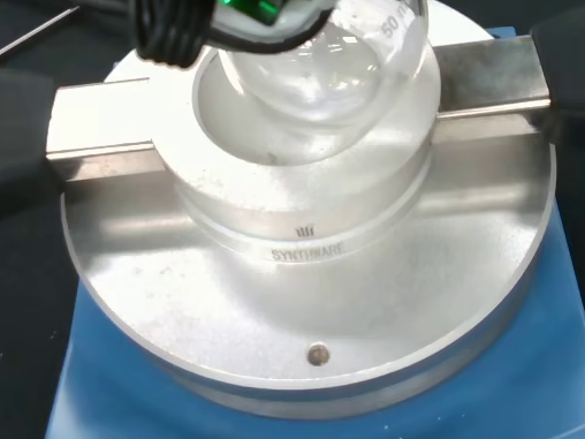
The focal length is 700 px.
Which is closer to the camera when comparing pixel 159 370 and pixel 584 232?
pixel 159 370

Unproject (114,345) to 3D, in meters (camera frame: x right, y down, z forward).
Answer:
(-0.055, 0.039, 0.221)

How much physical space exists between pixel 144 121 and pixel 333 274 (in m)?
0.067

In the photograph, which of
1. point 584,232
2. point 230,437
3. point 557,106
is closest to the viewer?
point 557,106

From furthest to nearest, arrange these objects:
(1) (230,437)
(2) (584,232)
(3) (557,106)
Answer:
(2) (584,232) > (1) (230,437) > (3) (557,106)

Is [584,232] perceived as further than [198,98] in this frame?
Yes

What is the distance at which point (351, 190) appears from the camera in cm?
17.3

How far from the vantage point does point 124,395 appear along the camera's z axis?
0.212 metres

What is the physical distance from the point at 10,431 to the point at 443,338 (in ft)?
0.574

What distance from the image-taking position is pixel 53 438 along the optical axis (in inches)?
8.12

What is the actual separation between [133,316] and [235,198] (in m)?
0.044

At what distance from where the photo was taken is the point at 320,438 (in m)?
0.200

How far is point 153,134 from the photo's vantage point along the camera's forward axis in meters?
0.189

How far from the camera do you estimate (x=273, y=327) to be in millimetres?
184

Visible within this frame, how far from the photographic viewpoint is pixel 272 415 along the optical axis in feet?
0.647

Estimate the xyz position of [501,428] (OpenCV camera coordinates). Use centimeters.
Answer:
(5.8, 5.7, 19.4)

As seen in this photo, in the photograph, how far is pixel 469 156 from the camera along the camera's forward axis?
20.0 centimetres

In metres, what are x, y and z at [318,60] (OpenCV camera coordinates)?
(0.006, -0.038, 0.168)

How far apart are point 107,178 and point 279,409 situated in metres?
0.084

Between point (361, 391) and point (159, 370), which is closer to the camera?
point (361, 391)

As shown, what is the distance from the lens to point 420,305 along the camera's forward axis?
0.598 ft

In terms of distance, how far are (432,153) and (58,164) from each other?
10.4 centimetres

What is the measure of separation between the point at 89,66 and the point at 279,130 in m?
0.205
